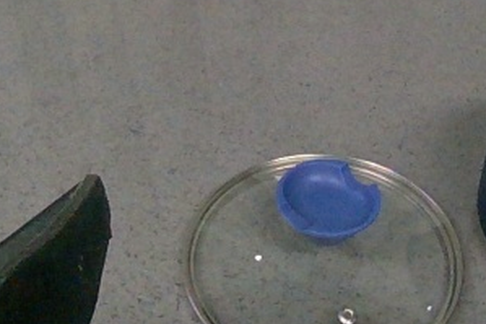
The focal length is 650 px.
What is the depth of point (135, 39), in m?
0.626
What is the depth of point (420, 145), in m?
0.496
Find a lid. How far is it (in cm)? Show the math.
Location: (306, 300)
Edge pixels: (187, 255), (461, 279)
Apparent span = sqrt((461 - 187)^2 + (279 - 255)^2) = 275 px
True span ≈ 16.6 cm
Depth = focal length * true span / apparent span = 650 * 16.6 / 275 = 39.2 cm
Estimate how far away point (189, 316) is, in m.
0.362
